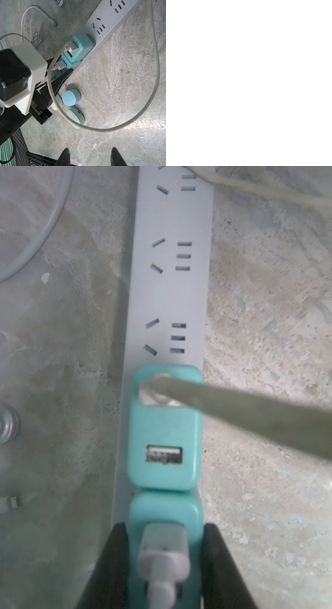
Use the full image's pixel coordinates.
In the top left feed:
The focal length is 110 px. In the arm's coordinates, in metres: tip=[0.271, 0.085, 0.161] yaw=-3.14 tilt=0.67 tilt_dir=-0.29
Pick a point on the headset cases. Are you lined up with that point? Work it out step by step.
Headset cases: at (70, 100)
Going straight down, the gripper lands at: (139, 97)
Offset right in the picture ~ -0.164 m
Offset up in the picture ~ -0.038 m
Picture right, in the arm's axes = (cos(yaw), sin(yaw)) = (cos(-3.14), sin(-3.14)) = (-1.000, -0.002)
Picture up, in the arm's axes = (-sin(yaw), cos(yaw)) = (0.002, -1.000)
Move = offset right * picture right + offset up * picture up = -0.164 * (-1.000, -0.002) + (-0.038) * (0.002, -1.000) = (0.164, 0.038) m
Goal = tip + move = (0.271, 0.085) + (0.164, 0.038) = (0.435, 0.123) m
Length of the move = sqrt(0.164**2 + 0.038**2) = 0.168 m
Lined up (within 0.02 m)? 0.168 >= 0.02, so no
